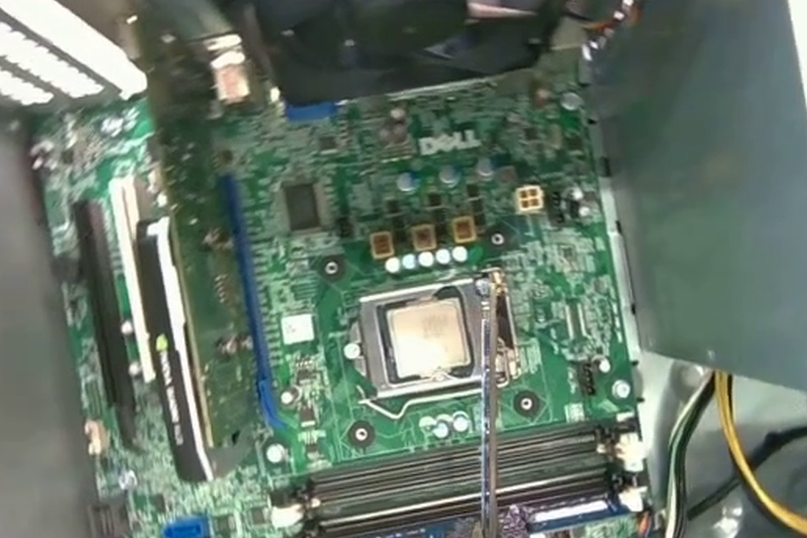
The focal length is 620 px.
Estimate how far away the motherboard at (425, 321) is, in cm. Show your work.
Physical span ≈ 24.4 cm
Opposite edges: (76, 368), (617, 296)
Span in pixels = sqrt((617 - 76)^2 + (368 - 296)^2) = 546 px
Depth = focal length * physical span / span in pixels = 620 * 24.4 / 546 = 27.7 cm
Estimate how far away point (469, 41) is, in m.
0.22
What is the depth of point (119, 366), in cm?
26.6
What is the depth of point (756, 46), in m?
0.16
